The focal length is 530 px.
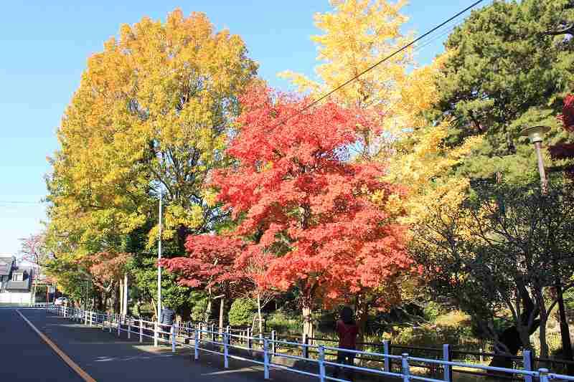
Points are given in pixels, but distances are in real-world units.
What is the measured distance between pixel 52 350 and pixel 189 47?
14.5 m

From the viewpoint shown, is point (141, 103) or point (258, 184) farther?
point (141, 103)

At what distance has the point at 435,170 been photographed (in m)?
18.7

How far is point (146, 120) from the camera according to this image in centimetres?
2464

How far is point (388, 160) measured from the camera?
65.1ft

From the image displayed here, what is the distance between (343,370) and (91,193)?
1818cm

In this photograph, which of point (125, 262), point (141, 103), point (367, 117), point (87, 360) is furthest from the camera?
point (125, 262)

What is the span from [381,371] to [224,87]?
18183 mm

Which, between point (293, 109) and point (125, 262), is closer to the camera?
point (293, 109)

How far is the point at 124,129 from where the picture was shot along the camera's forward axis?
24.4 meters

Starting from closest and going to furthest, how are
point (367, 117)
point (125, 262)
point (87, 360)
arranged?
1. point (87, 360)
2. point (367, 117)
3. point (125, 262)

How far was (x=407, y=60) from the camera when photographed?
22.0 metres

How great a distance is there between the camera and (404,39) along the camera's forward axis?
22.3 m

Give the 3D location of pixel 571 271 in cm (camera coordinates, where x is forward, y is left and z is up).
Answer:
(1157, -626, -177)

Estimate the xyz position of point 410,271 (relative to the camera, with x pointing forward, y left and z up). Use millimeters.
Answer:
(16109, -3772, -2485)

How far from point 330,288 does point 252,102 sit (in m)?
7.94

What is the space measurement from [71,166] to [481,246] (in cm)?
2392

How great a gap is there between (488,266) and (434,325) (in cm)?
1537

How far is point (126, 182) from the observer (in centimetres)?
2461

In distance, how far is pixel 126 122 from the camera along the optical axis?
24281 millimetres

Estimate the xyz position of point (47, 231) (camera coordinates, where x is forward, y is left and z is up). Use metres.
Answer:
(45.72, 20.82, -3.56)

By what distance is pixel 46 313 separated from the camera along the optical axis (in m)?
61.0

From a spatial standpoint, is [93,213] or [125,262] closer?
[93,213]
